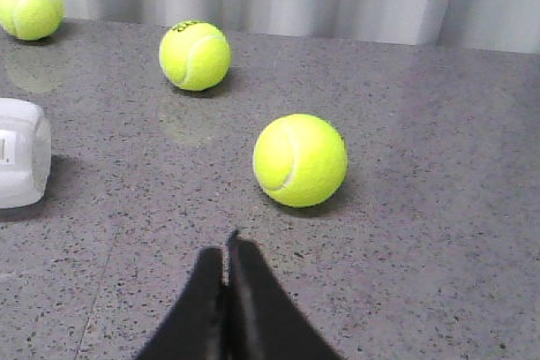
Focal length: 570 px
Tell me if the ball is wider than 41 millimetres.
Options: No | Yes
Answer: Yes
